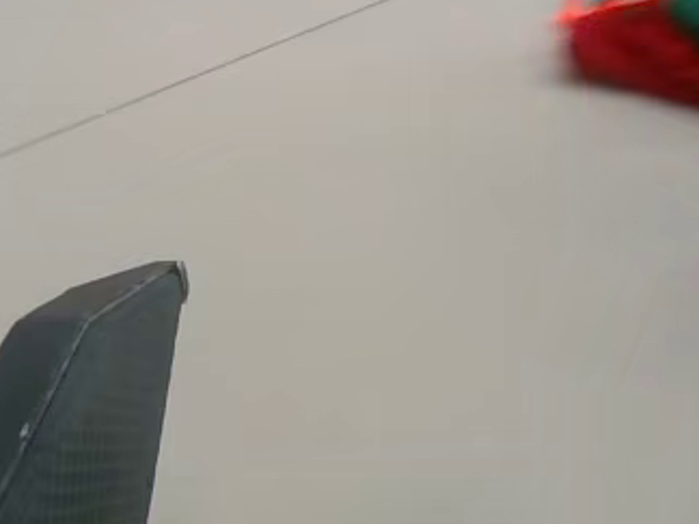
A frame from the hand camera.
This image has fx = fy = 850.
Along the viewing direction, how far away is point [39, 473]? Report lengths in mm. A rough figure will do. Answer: 63
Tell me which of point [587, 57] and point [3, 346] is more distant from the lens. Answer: point [587, 57]
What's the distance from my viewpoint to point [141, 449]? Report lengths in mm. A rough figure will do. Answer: 87
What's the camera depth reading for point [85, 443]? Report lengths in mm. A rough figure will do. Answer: 71
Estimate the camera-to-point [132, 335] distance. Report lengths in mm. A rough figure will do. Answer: 85
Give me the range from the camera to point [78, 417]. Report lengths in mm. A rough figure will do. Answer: 70
